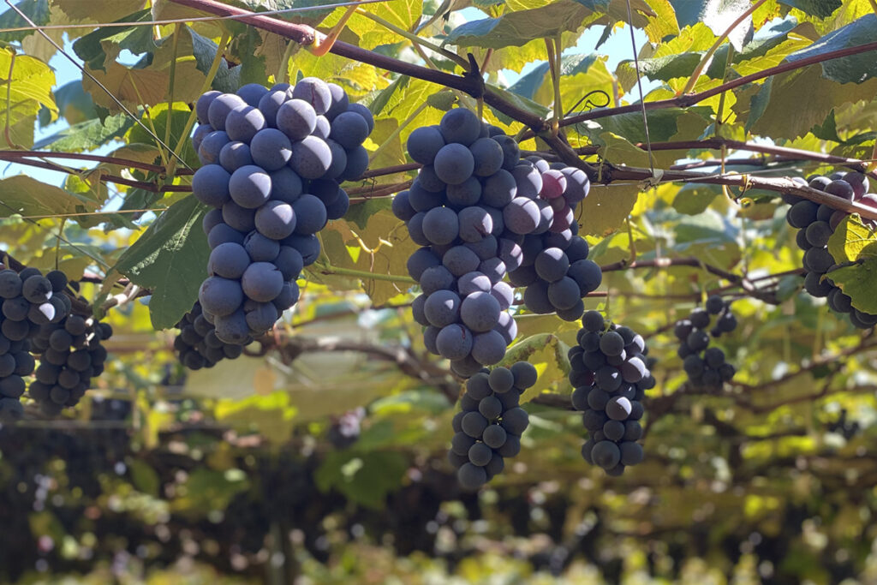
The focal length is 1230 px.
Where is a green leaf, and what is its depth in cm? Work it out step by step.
Position in the image: (170, 261)
Edge pixels: (156, 328), (184, 198)
Size in pixels = √((184 − 156)² + (328 − 198)²) = 133 px
Real size ≈ 8.7 cm
Distance from the camera = focal length × real size ÷ size in pixels = 1230 × 8.7 ÷ 133 = 80.5 cm
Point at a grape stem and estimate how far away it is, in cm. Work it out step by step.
Position in the image: (415, 38)
Edge pixels: (357, 9), (468, 66)
Size in pixels = √((468 − 357)² + (66 − 9)²) = 125 px
Real size ≈ 7.4 cm
Distance from the camera = focal length × real size ÷ size in pixels = 1230 × 7.4 ÷ 125 = 72.8 cm
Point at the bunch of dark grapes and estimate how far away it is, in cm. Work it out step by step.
Position in the image: (271, 193)
Edge pixels: (226, 343), (305, 77)
Size in pixels = √((305 − 226)² + (343 − 77)²) = 277 px
Real size ≈ 14.5 cm
Distance from the camera = focal length × real size ÷ size in pixels = 1230 × 14.5 ÷ 277 = 64.4 cm
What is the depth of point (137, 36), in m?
0.820
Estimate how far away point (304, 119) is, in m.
0.640
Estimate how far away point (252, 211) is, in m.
0.641
